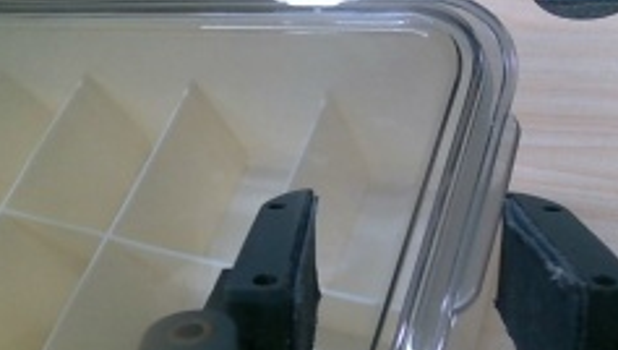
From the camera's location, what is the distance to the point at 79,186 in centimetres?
23.2

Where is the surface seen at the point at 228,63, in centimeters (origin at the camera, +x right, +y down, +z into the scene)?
(-2.5, -3.5, 18.5)

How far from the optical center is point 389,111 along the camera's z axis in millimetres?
168

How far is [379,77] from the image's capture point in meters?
0.16

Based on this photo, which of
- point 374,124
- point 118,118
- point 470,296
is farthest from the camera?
point 118,118

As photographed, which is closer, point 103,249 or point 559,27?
point 103,249

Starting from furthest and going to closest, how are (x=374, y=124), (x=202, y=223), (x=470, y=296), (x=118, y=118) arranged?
(x=118, y=118) → (x=202, y=223) → (x=374, y=124) → (x=470, y=296)

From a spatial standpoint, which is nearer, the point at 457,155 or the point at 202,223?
the point at 457,155

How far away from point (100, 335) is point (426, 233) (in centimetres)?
12.7

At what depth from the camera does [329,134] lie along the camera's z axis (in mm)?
177

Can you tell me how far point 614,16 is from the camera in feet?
0.69

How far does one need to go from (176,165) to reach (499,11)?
14.6 cm

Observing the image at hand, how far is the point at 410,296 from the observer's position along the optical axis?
91 mm

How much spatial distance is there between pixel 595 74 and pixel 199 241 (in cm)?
16.0

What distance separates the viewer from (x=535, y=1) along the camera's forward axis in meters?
0.23

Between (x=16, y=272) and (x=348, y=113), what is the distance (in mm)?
134

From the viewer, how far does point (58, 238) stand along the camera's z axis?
0.20 meters

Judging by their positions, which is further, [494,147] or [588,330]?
[494,147]

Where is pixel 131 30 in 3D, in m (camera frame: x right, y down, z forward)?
(-0.057, -0.047, 0.192)

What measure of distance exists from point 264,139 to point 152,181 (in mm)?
45

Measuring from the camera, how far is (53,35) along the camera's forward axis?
8.53 inches

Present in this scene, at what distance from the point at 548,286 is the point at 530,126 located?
0.452 feet

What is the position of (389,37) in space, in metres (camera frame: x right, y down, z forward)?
(0.020, -0.033, 0.136)
